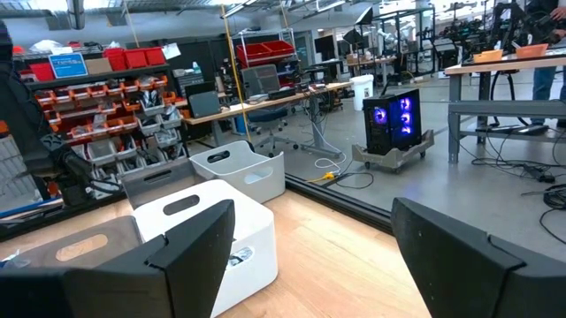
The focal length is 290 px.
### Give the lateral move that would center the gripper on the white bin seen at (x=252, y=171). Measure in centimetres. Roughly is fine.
left: 7

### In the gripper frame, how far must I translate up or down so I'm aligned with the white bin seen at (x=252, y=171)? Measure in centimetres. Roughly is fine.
down: 15

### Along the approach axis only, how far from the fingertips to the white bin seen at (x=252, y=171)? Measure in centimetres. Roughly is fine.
38

